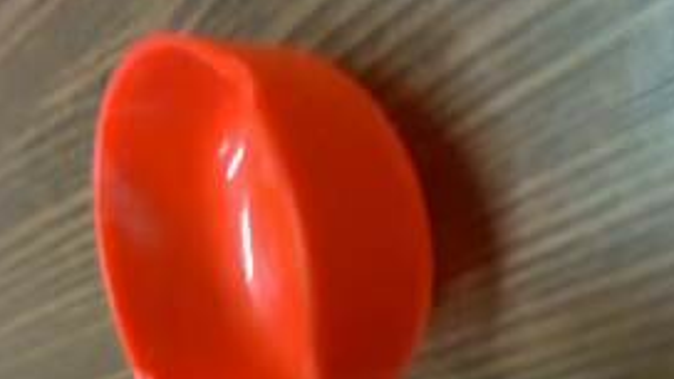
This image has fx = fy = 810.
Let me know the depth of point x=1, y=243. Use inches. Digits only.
8.9
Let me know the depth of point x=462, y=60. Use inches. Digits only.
4.8
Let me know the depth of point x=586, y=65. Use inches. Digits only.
4.3
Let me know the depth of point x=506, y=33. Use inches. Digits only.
4.6
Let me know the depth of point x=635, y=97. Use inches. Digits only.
4.1
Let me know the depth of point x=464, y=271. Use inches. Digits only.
5.1
